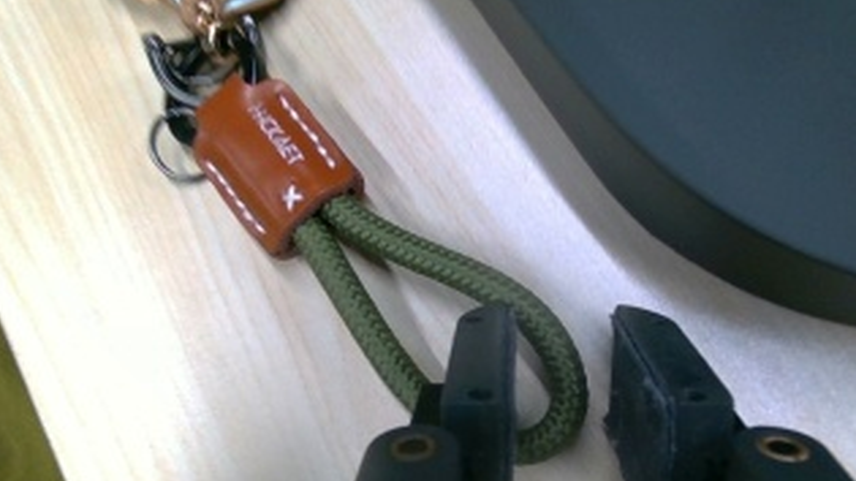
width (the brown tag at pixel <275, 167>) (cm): 2.6
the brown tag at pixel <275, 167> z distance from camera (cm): 11.9
